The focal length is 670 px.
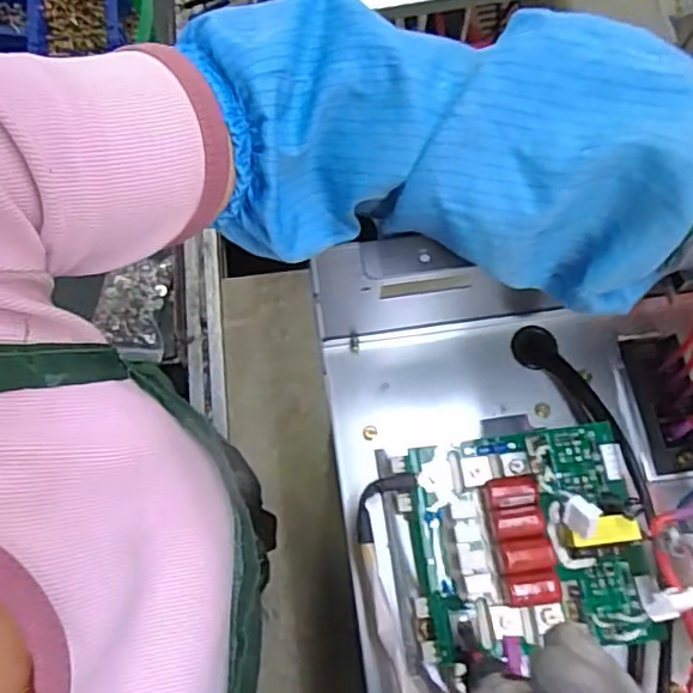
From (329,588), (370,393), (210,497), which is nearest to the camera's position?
(210,497)

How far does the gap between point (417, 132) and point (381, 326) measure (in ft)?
0.610

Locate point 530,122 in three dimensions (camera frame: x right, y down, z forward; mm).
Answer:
(70, -86, 258)

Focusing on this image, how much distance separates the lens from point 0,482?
0.199 m

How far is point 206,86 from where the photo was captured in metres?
0.262

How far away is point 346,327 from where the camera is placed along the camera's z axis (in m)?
0.436

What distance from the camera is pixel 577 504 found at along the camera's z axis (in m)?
0.332

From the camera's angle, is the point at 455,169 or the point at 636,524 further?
the point at 636,524

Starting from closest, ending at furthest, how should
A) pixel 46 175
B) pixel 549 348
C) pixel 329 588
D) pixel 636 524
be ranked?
pixel 46 175, pixel 636 524, pixel 549 348, pixel 329 588

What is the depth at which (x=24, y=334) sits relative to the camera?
0.218 m

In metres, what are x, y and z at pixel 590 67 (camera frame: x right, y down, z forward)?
(0.090, -0.104, 0.250)

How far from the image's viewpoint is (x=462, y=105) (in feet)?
0.847

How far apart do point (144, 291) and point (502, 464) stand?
18.50 inches

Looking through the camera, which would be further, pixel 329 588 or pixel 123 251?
pixel 329 588

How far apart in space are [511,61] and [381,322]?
207 mm

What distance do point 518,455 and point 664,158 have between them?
0.210 meters

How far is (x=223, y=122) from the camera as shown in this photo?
0.866 feet

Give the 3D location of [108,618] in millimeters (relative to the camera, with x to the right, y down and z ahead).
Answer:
(-81, 92, 227)

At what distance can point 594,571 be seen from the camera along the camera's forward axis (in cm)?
38.2

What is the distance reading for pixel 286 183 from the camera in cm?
29.2

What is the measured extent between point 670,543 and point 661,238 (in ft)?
0.536
